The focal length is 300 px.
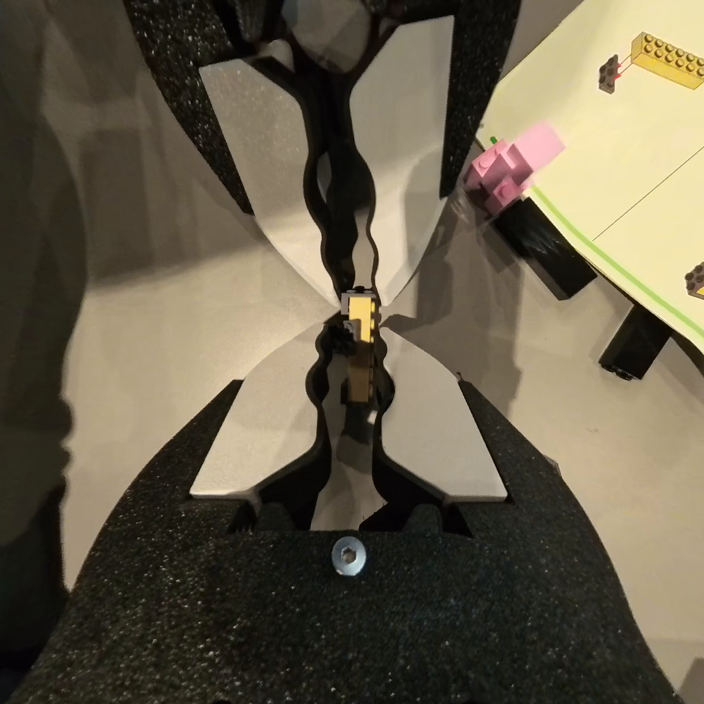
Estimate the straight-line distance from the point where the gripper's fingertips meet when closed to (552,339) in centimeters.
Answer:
9.9

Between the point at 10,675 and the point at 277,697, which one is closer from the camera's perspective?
the point at 277,697

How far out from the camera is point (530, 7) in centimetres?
13.5

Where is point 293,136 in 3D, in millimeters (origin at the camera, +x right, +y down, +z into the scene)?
(-18, -65, 89)

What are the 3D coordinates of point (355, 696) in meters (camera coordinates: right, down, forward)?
(0.000, 0.043, 0.037)

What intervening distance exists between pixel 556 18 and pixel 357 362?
0.596ft

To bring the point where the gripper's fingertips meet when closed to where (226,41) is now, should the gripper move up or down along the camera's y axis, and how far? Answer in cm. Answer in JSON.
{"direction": "up", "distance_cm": 6.9}

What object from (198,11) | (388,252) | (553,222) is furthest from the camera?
(553,222)

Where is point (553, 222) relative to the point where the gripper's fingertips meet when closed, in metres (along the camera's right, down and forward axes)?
(0.095, -0.052, -0.003)

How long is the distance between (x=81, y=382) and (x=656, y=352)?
29.1 cm

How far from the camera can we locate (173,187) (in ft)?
0.502

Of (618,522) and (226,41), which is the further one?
(618,522)

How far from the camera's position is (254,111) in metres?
0.085

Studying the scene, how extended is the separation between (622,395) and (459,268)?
0.101m

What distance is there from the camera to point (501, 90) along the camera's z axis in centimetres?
13.8

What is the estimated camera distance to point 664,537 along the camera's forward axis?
0.148 m

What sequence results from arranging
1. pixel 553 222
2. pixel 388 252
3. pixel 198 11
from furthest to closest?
pixel 553 222 → pixel 388 252 → pixel 198 11

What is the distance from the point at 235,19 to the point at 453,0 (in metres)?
0.055

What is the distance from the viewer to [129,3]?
0.236 feet

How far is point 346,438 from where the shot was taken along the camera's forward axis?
0.514ft

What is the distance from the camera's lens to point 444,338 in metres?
0.149

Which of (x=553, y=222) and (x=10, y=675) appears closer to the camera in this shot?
(x=553, y=222)

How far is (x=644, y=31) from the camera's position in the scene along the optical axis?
0.132 meters

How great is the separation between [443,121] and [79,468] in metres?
0.238

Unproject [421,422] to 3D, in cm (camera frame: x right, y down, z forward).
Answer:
(1.9, 1.9, 8.0)

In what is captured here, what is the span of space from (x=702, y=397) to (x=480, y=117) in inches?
6.73

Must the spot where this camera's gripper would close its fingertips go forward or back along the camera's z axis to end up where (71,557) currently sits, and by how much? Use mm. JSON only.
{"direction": "forward", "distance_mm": 28}
